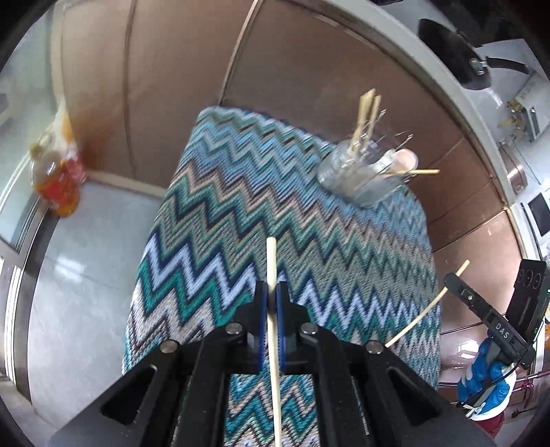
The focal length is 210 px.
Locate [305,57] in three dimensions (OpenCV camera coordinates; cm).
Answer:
(6.1, -32.6, 29.2)

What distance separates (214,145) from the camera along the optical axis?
0.315m

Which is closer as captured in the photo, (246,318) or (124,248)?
(246,318)

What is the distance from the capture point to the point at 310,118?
0.418 meters

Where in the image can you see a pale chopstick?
(273, 309)

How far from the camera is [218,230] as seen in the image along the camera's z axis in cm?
26.5

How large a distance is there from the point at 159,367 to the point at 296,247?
0.255m

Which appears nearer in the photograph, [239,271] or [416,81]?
[239,271]

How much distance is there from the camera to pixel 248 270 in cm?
25.7

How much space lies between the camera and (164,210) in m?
0.243

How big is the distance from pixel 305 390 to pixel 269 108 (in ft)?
1.673

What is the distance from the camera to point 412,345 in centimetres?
29.6

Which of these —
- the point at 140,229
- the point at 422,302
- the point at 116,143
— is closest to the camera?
the point at 422,302

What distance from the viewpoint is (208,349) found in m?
0.066

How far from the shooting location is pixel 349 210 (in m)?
0.375

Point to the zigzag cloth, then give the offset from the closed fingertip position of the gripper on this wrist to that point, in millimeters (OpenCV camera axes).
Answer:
(213, 213), offset (-77, -58, 141)

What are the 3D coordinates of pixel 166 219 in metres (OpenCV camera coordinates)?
(-0.133, -0.015, 0.241)

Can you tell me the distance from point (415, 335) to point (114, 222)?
0.960 metres

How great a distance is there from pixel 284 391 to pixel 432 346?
0.369 metres
